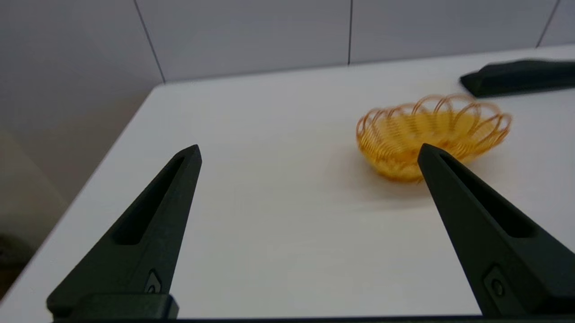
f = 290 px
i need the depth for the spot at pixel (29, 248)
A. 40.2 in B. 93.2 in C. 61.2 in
A

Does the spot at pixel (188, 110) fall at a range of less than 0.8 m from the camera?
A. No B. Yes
B

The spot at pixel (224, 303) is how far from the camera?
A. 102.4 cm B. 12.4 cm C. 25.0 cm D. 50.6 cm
C

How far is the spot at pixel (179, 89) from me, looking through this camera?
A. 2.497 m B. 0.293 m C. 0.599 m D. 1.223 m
C

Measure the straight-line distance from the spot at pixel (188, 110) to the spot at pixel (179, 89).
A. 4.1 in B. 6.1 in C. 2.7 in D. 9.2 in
A

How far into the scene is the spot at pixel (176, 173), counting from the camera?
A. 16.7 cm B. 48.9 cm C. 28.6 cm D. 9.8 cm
D

